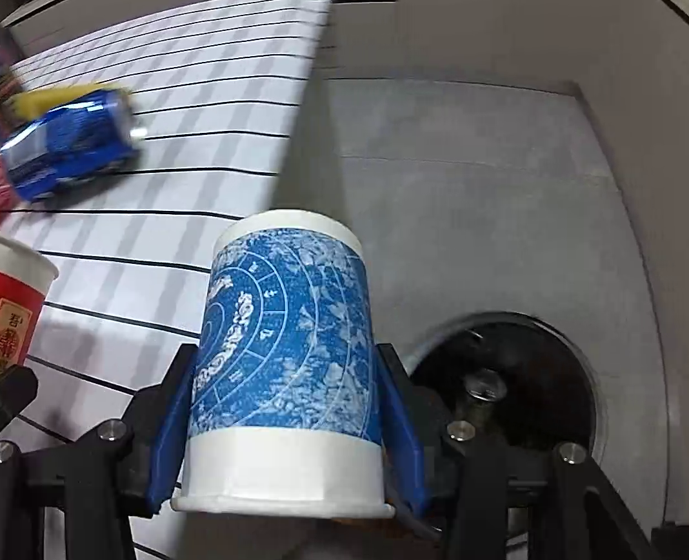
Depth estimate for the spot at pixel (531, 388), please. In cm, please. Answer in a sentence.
Relative to the camera, the spot at pixel (531, 388) sits at a depth of 45.6 cm.

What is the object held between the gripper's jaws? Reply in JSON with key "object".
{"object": "cup"}

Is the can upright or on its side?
The can is lying on its side.

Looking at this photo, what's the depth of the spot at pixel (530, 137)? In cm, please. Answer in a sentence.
From the look of it, the spot at pixel (530, 137) is 144.7 cm from the camera.

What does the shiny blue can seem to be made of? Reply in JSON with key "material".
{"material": "metal"}

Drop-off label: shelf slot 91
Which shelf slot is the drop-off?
The drop-off is shelf slot 91.

